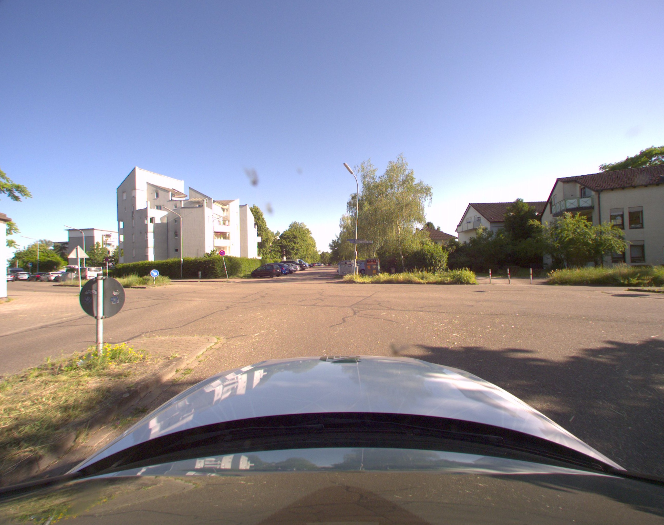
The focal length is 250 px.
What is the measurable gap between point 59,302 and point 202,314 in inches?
408

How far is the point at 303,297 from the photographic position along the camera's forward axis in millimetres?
11260

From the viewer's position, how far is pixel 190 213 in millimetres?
44024

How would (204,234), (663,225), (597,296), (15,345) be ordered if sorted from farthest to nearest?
(204,234) → (663,225) → (597,296) → (15,345)

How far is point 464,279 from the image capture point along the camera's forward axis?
16.7 metres

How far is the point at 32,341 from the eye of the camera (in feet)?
18.4

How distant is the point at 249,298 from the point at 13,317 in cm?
773

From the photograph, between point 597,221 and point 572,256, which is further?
point 597,221

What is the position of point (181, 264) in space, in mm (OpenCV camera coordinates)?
(-20208, 453, 32331)

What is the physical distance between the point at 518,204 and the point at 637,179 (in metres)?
12.5

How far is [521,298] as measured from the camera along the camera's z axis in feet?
30.3

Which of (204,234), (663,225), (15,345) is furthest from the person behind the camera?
(204,234)

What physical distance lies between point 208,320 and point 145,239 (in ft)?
157

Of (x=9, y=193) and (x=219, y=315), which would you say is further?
(x=9, y=193)

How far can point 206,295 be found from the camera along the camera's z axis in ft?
45.3

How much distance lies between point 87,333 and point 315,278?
63.3 feet

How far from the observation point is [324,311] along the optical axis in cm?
774

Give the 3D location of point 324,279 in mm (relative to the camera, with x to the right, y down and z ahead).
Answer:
(-1136, 1712, 23384)

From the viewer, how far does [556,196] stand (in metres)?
27.1

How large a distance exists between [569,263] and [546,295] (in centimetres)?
1569

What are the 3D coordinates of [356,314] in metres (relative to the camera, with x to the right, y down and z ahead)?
(0.59, 1.52, 7.18)

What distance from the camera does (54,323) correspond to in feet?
25.5

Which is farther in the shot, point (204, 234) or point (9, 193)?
point (204, 234)
